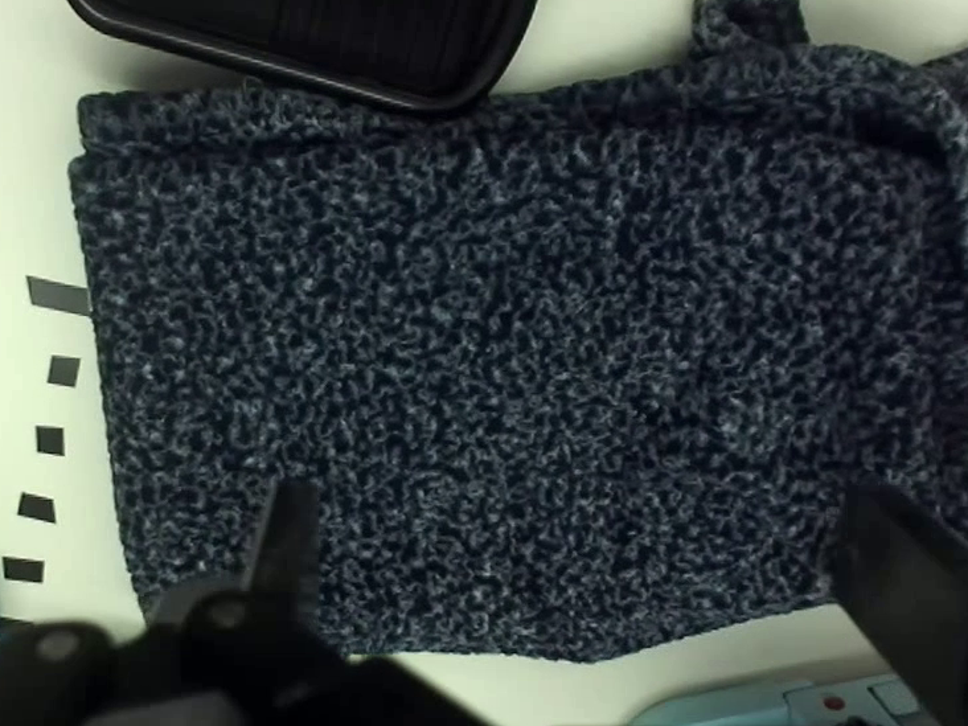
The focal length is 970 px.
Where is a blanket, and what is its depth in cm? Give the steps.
Position in the image: (501, 351)
Edge pixels: (570, 85), (685, 638)
Apparent size = √((685 − 570)² + (638 − 85)²) = 565 px
Actual size ≈ 35.2 cm
Depth = focal length × actual size / apparent size = 970 × 35.2 / 565 = 60.4 cm
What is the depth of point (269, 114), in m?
0.53
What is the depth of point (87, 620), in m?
0.70
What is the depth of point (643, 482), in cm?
58.6
